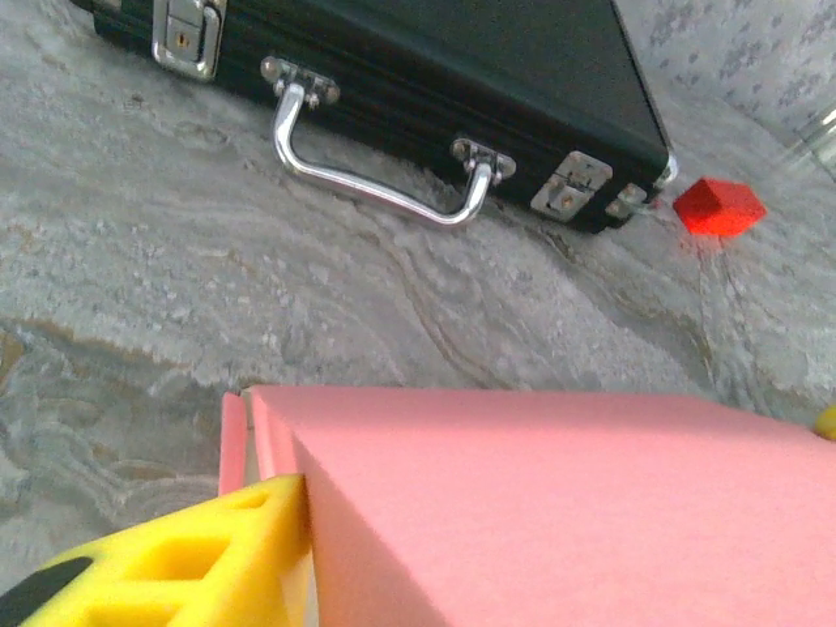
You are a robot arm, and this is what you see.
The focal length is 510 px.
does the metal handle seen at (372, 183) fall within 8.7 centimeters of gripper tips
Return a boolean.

false

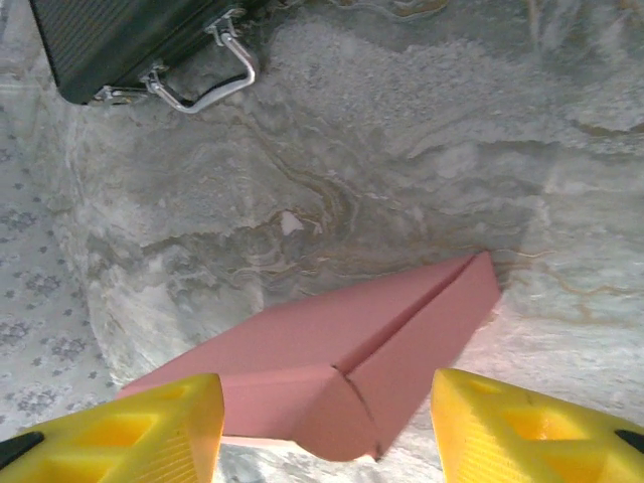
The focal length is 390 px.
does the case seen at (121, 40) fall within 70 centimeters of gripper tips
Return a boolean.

true

